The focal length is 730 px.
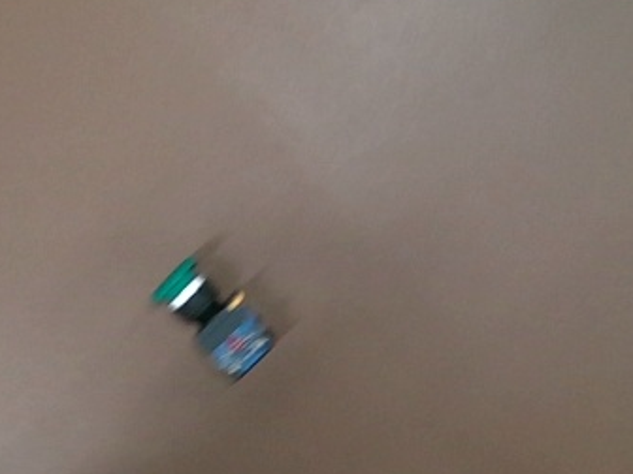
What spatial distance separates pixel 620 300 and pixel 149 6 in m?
0.35

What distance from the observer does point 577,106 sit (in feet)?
1.52

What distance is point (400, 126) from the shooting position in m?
0.47

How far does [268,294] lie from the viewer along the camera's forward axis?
1.570 feet

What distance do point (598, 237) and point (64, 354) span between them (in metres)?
0.35

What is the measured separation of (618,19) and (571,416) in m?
0.25

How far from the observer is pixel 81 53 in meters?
0.46

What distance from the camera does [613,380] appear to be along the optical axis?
0.48 m

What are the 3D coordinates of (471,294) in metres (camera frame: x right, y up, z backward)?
(0.098, -0.037, -0.477)

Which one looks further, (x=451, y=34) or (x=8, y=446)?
(x=8, y=446)

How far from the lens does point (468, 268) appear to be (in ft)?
1.56

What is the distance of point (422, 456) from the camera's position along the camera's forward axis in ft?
1.61

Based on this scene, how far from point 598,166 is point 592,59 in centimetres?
6.4

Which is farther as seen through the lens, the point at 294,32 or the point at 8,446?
the point at 8,446

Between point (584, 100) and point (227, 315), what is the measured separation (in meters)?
0.25

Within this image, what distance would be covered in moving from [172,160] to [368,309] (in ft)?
0.52

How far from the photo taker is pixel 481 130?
466 mm

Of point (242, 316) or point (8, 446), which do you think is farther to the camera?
point (8, 446)

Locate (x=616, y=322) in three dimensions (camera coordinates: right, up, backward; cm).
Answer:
(18.7, -5.5, -47.8)

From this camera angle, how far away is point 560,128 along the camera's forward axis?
0.47m

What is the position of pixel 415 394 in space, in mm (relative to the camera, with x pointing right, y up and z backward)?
(64, -104, -485)
